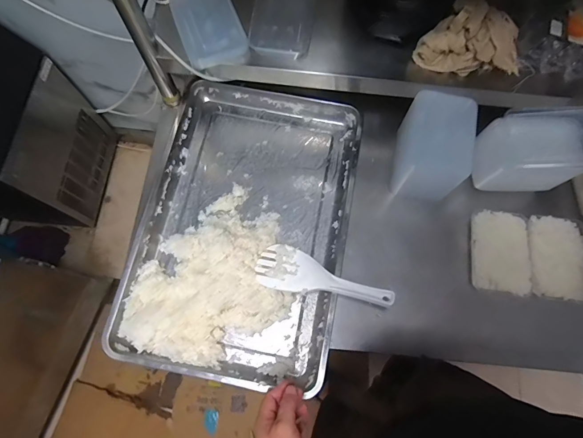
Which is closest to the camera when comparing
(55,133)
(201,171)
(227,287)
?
(227,287)

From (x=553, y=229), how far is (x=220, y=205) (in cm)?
66.6

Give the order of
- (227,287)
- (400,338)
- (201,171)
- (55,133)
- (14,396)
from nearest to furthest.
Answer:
(227,287), (400,338), (201,171), (55,133), (14,396)

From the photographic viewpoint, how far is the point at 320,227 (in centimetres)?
71.6

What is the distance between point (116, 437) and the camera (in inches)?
52.58

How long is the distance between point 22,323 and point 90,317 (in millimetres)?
370

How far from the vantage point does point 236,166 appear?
75.2 cm

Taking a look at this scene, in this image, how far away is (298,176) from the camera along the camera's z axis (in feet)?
2.46

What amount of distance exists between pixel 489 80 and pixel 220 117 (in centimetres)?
55.2

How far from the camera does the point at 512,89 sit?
2.163 ft

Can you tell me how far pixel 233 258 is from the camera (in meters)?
0.63

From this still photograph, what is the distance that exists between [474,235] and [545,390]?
1.06m

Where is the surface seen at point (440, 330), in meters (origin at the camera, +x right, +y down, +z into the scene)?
(0.297, 0.222, 0.693)

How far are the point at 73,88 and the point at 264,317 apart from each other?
3.934 feet

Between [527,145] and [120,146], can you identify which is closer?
[527,145]

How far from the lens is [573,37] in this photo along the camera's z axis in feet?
1.99

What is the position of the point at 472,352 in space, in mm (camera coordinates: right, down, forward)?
(361, 265, 692)

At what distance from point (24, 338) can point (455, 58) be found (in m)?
1.75

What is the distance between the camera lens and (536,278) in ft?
2.18

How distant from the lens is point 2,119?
124.7 cm

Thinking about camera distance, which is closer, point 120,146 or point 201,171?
point 201,171

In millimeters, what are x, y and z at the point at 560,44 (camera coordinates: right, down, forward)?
(472, -306, 612)

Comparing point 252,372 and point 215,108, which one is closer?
point 252,372
